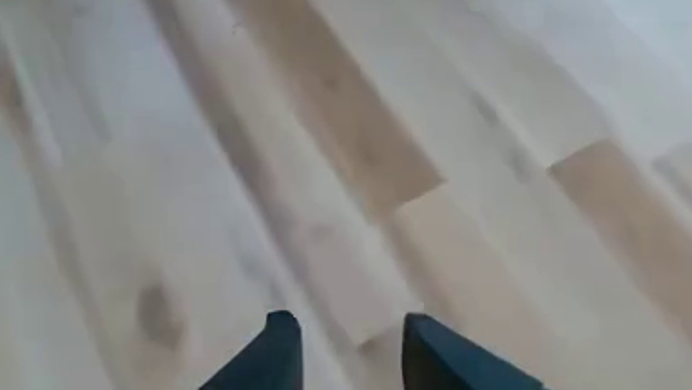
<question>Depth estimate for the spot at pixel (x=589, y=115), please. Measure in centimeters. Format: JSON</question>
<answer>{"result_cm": 30.6}</answer>
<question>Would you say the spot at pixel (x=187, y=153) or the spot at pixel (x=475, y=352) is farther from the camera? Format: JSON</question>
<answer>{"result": "spot at pixel (x=187, y=153)"}</answer>
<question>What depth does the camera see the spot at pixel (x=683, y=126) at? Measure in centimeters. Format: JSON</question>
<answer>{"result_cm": 29.9}</answer>
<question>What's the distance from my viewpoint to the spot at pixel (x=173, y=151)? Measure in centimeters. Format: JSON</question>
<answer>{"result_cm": 31.1}</answer>
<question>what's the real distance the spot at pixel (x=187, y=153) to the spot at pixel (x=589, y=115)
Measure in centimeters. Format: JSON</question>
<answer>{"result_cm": 20.6}</answer>
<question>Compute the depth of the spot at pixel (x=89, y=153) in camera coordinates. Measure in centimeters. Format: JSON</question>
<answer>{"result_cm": 31.4}</answer>
